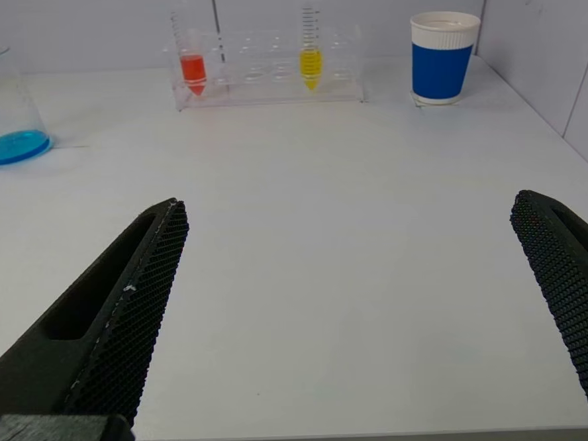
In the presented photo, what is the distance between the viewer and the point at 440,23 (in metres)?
0.502

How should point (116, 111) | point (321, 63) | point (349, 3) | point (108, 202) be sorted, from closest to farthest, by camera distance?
point (108, 202)
point (321, 63)
point (116, 111)
point (349, 3)

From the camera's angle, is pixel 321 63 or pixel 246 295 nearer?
pixel 246 295

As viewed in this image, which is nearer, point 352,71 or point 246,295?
point 246,295

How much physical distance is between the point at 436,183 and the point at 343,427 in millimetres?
240

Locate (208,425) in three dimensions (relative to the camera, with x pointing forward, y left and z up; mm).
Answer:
(223, 44, -106)

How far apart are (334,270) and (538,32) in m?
0.390

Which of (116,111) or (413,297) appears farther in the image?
(116,111)

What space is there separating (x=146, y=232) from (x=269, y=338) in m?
0.173

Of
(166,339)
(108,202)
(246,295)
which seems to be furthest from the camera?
(108,202)

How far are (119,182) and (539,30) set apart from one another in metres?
0.480

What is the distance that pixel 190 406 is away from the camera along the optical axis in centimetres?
23.2

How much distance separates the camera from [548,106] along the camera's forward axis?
459 millimetres

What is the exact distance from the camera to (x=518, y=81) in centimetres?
52.7

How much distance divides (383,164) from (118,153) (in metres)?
0.280

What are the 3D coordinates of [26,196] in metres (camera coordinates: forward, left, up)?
(0.415, 0.250, 0.022)

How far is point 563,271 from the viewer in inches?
3.74

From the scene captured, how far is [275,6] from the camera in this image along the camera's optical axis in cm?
63.8

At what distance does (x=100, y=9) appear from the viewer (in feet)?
2.133

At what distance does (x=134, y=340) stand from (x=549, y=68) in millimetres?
513

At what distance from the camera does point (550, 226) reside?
101 millimetres

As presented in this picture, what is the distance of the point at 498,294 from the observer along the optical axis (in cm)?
27.6

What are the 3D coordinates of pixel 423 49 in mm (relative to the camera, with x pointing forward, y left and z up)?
(479, -146, 192)
